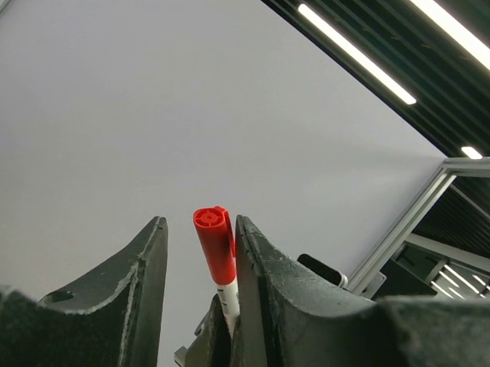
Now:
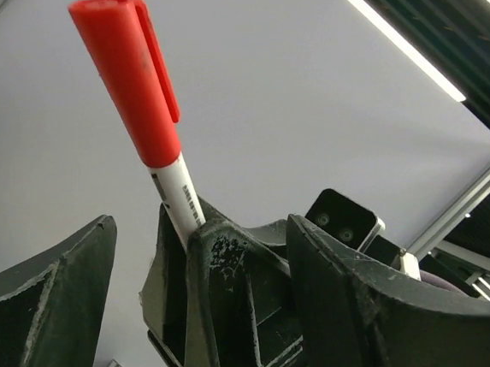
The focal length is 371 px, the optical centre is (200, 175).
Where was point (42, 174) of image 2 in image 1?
[19, 215]
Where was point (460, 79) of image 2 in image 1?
[410, 84]
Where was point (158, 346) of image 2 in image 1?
moved
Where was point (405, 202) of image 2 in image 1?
[365, 214]
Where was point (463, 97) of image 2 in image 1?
[414, 100]
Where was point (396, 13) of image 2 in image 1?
[347, 25]
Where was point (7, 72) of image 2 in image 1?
out of view
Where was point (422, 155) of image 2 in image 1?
[376, 170]
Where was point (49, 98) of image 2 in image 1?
[22, 140]
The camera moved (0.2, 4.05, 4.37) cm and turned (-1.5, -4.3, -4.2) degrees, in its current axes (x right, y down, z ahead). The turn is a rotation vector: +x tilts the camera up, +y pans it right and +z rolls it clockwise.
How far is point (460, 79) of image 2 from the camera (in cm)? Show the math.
Same point in image 1: (410, 84)
Lens distortion: small
Without the rotation = (410, 84) rotated by (1.5, 4.3, 4.2) degrees = (457, 87)
Shift in y = 87 − 79 = 8 px, too small to triangulate
Depth ≈ 261.1 cm
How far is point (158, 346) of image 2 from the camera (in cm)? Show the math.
Same point in image 1: it moved, so can't triangulate
Depth ≈ 16.7 cm
